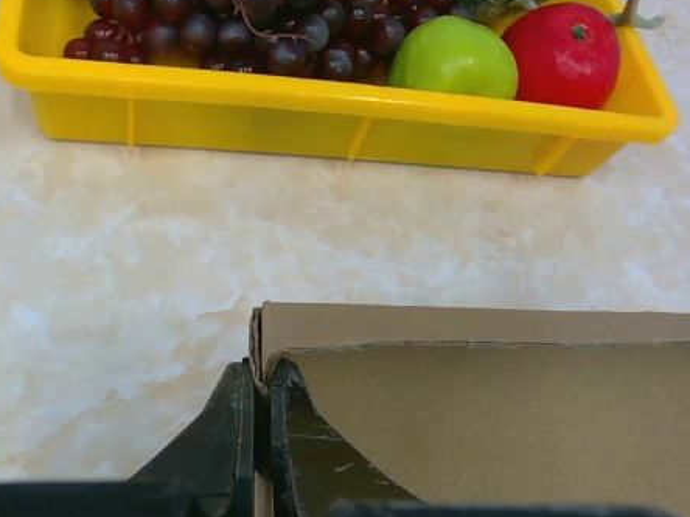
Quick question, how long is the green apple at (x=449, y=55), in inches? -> 2.5
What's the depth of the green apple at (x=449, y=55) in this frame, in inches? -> 12.9
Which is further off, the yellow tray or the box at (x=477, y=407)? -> yellow tray
